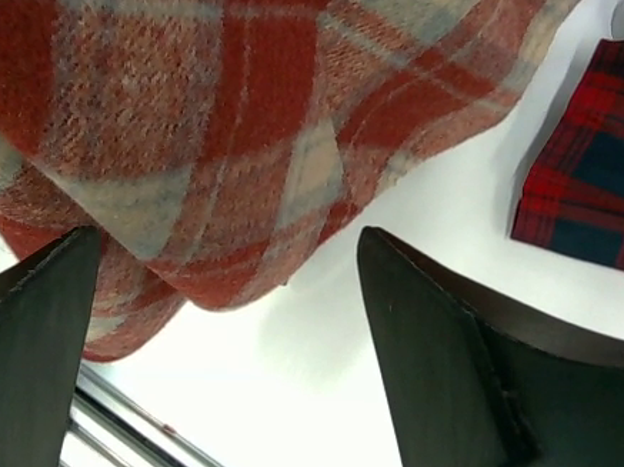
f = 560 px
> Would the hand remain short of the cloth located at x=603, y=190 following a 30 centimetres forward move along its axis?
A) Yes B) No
B
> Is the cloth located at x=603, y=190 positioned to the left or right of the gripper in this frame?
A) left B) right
B
